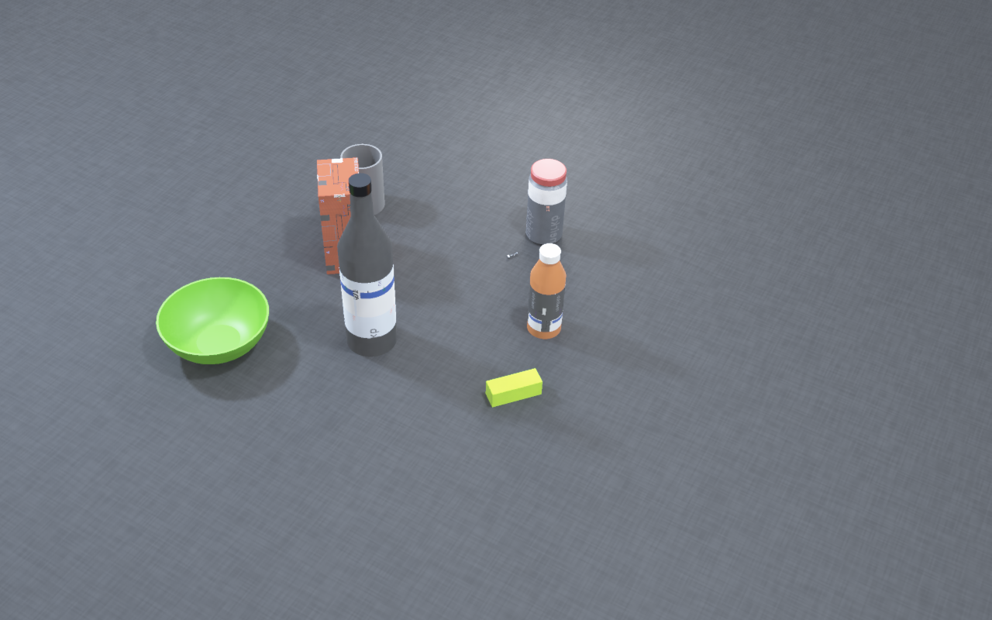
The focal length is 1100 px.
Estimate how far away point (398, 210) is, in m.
1.875
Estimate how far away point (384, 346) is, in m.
1.628
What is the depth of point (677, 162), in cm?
199.2
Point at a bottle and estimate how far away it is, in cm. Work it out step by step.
Pixel: (366, 275)
Endpoints: (339, 266), (392, 262)
Apparent span = √((392 − 339)² + (266 − 262)²) = 53 px
Real span ≈ 7.4 cm
Distance from the camera = focal length × real span ÷ apparent span = 1100 × 7.4 ÷ 53 = 153.6 cm
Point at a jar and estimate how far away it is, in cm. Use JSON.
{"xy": [546, 201], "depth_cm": 175.0}
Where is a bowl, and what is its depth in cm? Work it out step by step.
Pixel: (213, 320)
Endpoints: (156, 320), (267, 320)
Apparent span = 267 − 156 = 111 px
Real span ≈ 15.9 cm
Distance from the camera = focal length × real span ÷ apparent span = 1100 × 15.9 ÷ 111 = 157.6 cm
